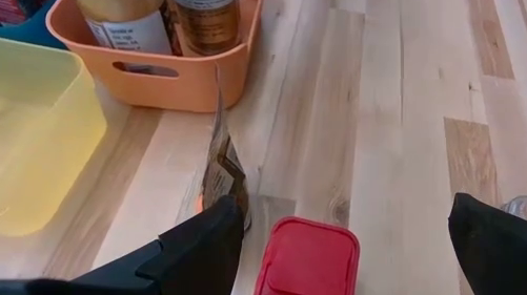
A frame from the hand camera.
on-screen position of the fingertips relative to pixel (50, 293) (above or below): above
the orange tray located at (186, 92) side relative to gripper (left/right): left
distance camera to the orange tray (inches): 11.0
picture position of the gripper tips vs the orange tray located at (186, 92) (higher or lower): lower
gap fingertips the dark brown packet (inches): 5.0
